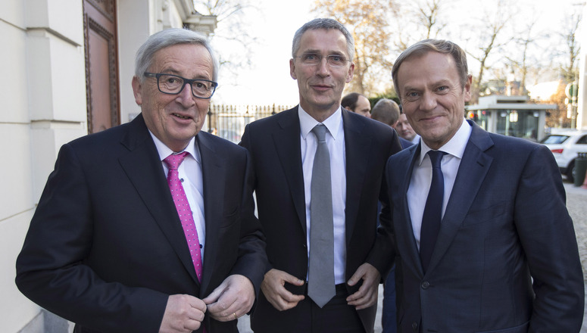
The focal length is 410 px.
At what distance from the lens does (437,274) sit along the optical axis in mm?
1725

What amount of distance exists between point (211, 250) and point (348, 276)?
2.84 feet

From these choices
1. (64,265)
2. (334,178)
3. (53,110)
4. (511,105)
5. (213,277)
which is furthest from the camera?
(511,105)

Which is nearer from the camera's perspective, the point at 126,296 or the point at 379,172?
the point at 126,296

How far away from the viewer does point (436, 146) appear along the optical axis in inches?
74.2

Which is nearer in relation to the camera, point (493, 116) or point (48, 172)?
point (48, 172)

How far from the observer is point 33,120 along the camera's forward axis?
2840mm

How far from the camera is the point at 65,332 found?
3094mm

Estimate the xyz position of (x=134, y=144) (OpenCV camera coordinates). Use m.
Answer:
(-0.63, -0.09, 1.64)

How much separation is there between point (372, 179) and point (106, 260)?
1.41 meters

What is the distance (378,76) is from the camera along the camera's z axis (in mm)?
26141

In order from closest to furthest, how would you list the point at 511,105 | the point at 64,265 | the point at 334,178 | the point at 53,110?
the point at 64,265
the point at 334,178
the point at 53,110
the point at 511,105

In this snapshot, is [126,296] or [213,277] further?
[213,277]

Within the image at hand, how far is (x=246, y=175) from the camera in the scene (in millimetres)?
1985

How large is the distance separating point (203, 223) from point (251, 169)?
0.61 meters

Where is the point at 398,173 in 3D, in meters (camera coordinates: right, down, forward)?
(0.53, 0.04, 2.07)

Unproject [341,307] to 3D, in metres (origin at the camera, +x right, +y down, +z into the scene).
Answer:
(0.26, 0.77, 2.24)

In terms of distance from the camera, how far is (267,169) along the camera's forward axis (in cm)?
231

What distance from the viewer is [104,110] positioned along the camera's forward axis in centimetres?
484

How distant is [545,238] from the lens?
1.58 metres

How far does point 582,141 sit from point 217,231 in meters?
16.0

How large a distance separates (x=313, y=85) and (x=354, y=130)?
353 mm

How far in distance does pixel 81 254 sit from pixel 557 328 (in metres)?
1.81
